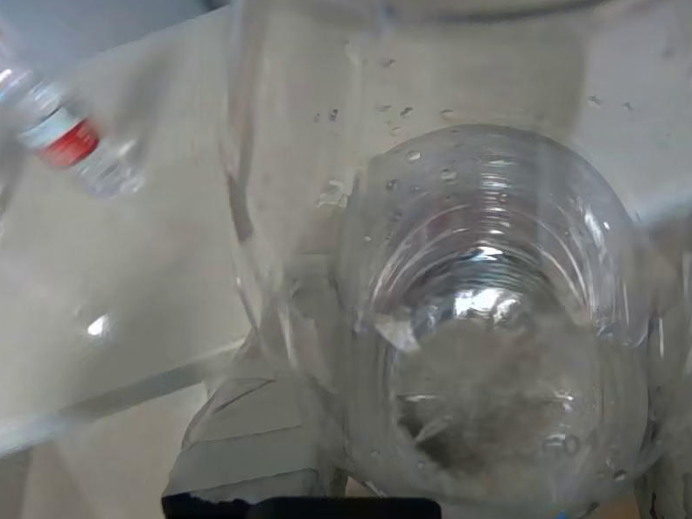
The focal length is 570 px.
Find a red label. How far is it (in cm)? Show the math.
Pixel: (77, 143)
Endpoints: (50, 164), (96, 129)
Size in the image = sqrt((96 - 50)**2 + (164 - 129)**2) = 58 px
Actual size ~ 5.8 cm
Depth = focal length * actual size / size in the image = 570 * 5.8 / 58 = 57.0 cm
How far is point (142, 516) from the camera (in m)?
1.295
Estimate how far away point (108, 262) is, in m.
0.589
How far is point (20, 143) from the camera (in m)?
0.756
